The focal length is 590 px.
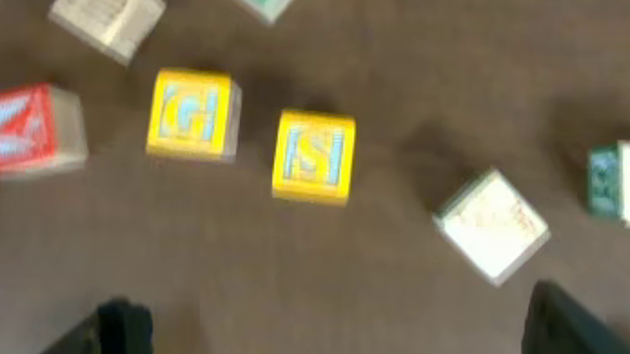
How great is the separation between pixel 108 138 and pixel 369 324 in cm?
14.6

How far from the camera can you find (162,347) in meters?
0.269

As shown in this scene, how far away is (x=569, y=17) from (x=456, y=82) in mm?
61

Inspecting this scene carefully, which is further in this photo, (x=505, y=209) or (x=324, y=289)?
(x=324, y=289)

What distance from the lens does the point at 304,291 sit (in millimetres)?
267

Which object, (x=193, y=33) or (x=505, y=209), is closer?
(x=505, y=209)

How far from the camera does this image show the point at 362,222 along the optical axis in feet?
0.875

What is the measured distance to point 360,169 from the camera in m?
0.268

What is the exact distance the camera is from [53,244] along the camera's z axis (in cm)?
27.4

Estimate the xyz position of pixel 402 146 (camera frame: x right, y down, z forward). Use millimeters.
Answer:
(39, -14, 267)

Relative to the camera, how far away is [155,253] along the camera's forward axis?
10.67 inches

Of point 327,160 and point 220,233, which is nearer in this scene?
point 327,160

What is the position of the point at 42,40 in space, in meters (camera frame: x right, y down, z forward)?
(-0.131, -0.065, 0.278)

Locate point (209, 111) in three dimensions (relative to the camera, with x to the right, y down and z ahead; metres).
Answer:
(-0.043, -0.027, 0.238)

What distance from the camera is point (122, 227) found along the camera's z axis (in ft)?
0.893

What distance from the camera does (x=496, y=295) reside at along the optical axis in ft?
0.861

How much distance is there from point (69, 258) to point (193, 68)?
0.104 metres

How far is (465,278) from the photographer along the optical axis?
0.263 meters

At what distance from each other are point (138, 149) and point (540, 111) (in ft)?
0.604

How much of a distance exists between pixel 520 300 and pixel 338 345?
81 mm

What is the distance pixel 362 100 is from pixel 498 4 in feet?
0.255
